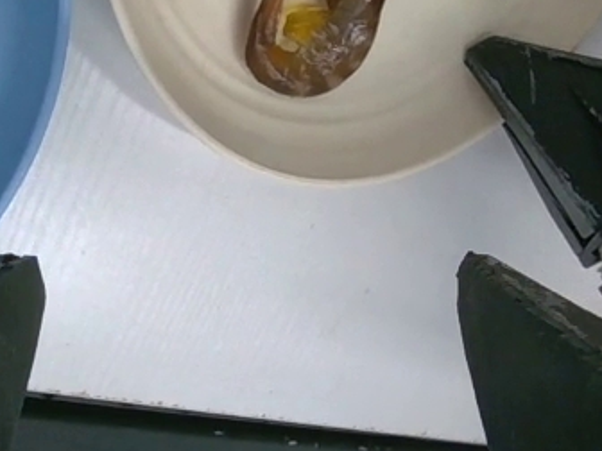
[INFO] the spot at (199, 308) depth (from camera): 27.6 cm.
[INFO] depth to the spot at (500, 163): 33.1 cm.
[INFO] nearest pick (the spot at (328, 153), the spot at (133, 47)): The spot at (133, 47).
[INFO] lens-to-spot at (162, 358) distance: 27.6 cm.
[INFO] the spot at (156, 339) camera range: 27.1 cm.
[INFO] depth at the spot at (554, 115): 26.8 cm.
